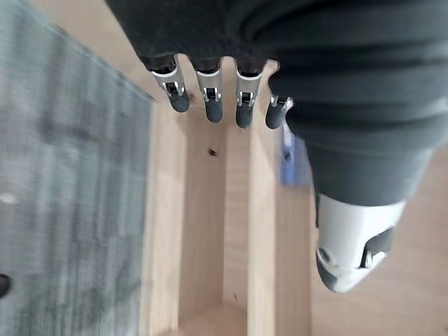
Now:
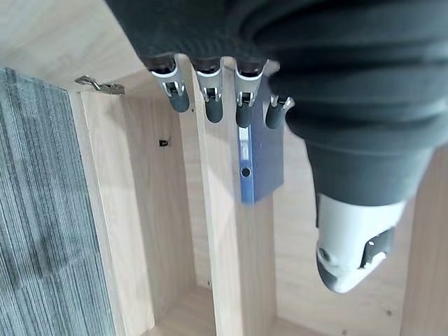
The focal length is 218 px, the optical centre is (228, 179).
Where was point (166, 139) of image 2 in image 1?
[216, 151]
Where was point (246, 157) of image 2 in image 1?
[289, 145]
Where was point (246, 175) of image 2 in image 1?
[288, 160]
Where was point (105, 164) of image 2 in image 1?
[166, 154]
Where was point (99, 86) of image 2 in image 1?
hidden
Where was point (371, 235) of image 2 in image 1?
on the gripper
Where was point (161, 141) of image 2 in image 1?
[211, 151]
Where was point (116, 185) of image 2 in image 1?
[170, 174]
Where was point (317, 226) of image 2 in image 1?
on the gripper
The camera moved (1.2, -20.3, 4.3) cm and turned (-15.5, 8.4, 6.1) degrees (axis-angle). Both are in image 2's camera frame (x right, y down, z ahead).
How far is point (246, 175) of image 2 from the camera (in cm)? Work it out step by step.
Same point in image 1: (288, 160)
Lens distortion: small
With the camera's turn undone = (288, 160) rotated by (15.5, -8.4, -6.1) degrees = (252, 94)
Parallax in y = 94 − 175 = -81 px
Pixels from centre = 94 − 179 = -85 px
Depth = (focal length × move down − pixels from centre × move ahead) ÷ parallax = (218 × (-20.3) − (-85) × 4.3) ÷ (-81) = (-4425.4 − (-365.5)) ÷ (-81) = -4059.9 ÷ (-81) = 50.1 cm
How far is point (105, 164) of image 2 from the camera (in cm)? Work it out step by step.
Same point in image 1: (166, 154)
Lens distortion: small
With the camera's turn undone = (166, 154) rotated by (15.5, -8.4, -6.1) degrees = (118, 97)
Parallax in y = 97 − 164 = -67 px
Pixels from centre = 97 − 179 = -82 px
Depth = (focal length × move down − pixels from centre × move ahead) ÷ parallax = (218 × (-20.3) − (-82) × 4.3) ÷ (-67) = (-4425.4 − (-352.6)) ÷ (-67) = -4072.8 ÷ (-67) = 60.8 cm
